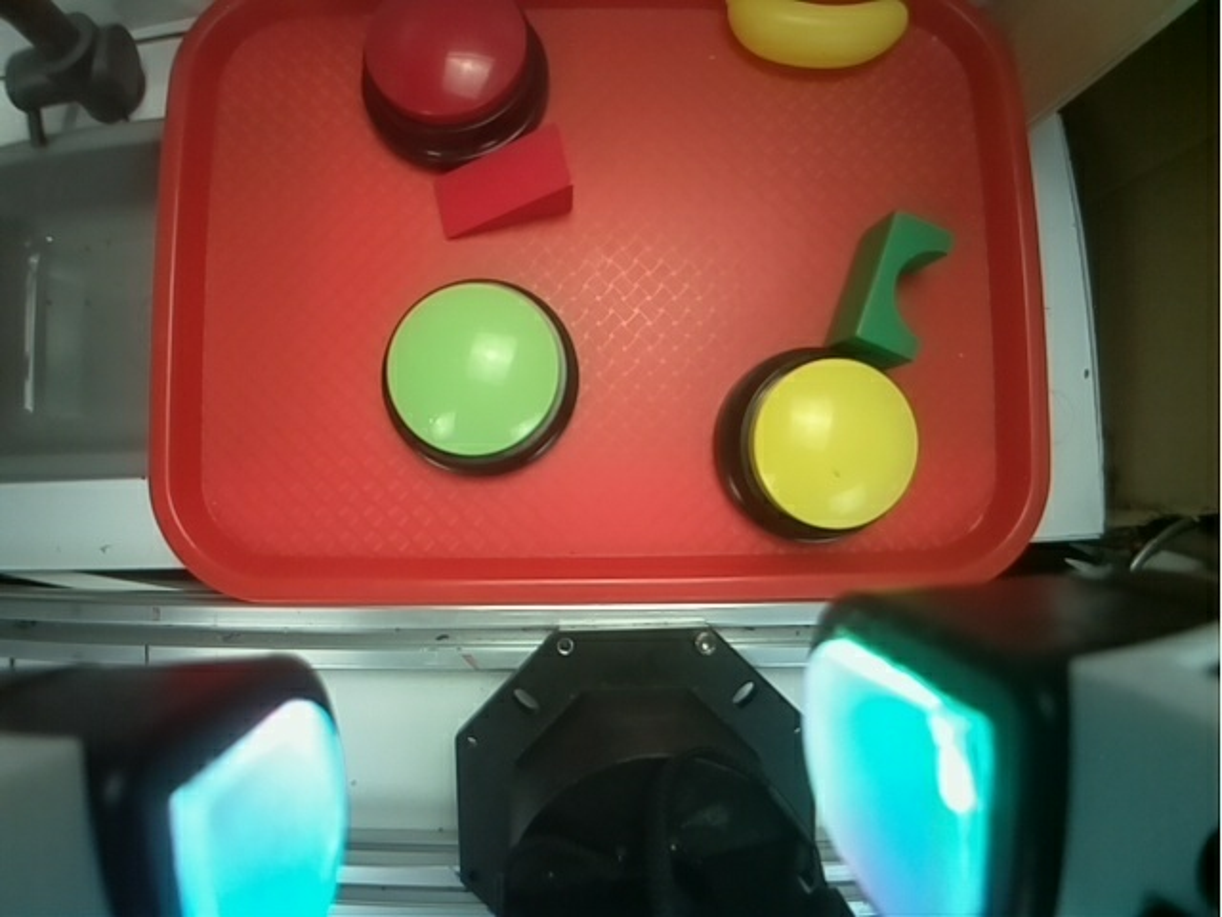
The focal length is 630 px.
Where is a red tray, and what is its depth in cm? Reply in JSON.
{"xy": [732, 172], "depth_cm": 29.6}
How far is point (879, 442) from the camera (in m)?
0.250
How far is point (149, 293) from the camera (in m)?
0.289
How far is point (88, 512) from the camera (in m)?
0.286
